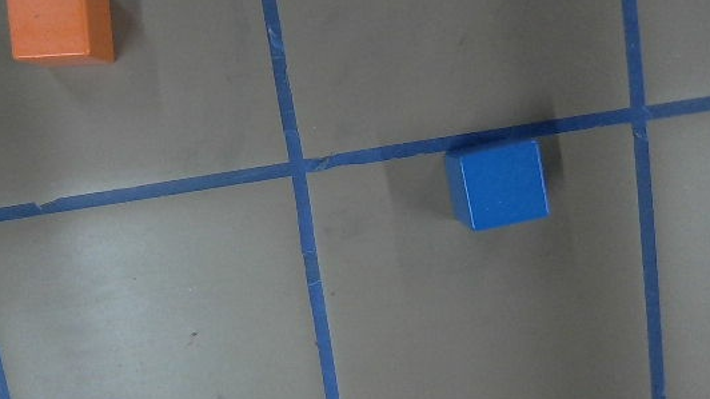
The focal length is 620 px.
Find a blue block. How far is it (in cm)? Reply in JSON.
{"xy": [497, 179], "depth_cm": 38.7}
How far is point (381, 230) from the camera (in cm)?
44.4
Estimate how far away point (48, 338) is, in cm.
46.4
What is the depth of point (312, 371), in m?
0.462
